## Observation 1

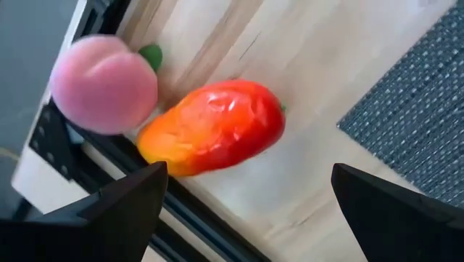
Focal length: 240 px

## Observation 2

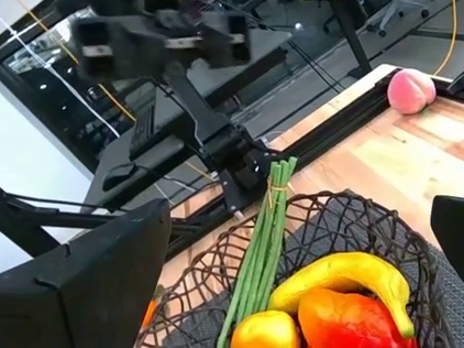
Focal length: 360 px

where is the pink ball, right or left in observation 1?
Left.
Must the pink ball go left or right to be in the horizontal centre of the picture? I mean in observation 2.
Left.
